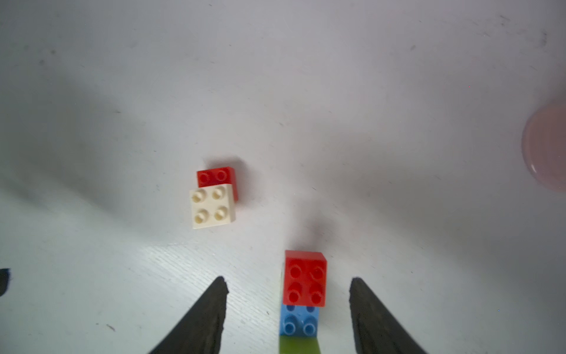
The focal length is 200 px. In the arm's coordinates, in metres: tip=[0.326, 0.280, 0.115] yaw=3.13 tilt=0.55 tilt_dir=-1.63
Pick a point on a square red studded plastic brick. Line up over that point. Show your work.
Square red studded plastic brick: at (305, 264)
Where the gripper would land: (280, 239)
Gap right in the picture ~ 0.018 m
Gap up in the picture ~ -0.005 m
Picture right, in the arm's axes = (cos(yaw), sin(yaw)) = (cos(3.13), sin(3.13)) = (-1.000, 0.012)
Picture up, in the arm's axes = (-sin(yaw), cos(yaw)) = (-0.012, -1.000)
Move = gap right * picture right + gap up * picture up = 0.018 * (-1.000, 0.012) + (-0.005) * (-0.012, -1.000) = (-0.018, 0.005) m
New position = tip + move = (0.326, 0.280) + (-0.018, 0.005) = (0.308, 0.285) m
Length of the move = sqrt((-0.018)**2 + 0.005**2) = 0.019 m
Lined up to begin with (within 0.02 m)? 0.019 < 0.02, so yes
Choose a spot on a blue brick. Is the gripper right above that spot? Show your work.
Blue brick: at (299, 317)
Where the gripper would land: (280, 239)
Gap right in the picture ~ 0.016 m
Gap up in the picture ~ -0.050 m
Picture right, in the arm's axes = (cos(yaw), sin(yaw)) = (cos(3.13), sin(3.13)) = (-1.000, 0.012)
Picture up, in the arm's axes = (-sin(yaw), cos(yaw)) = (-0.012, -1.000)
Move = gap right * picture right + gap up * picture up = 0.016 * (-1.000, 0.012) + (-0.050) * (-0.012, -1.000) = (-0.015, 0.050) m
New position = tip + move = (0.326, 0.280) + (-0.015, 0.050) = (0.311, 0.330) m
Length of the move = sqrt((-0.015)**2 + 0.050**2) = 0.052 m
Lined up (within 0.02 m)? 0.052 >= 0.02, so no
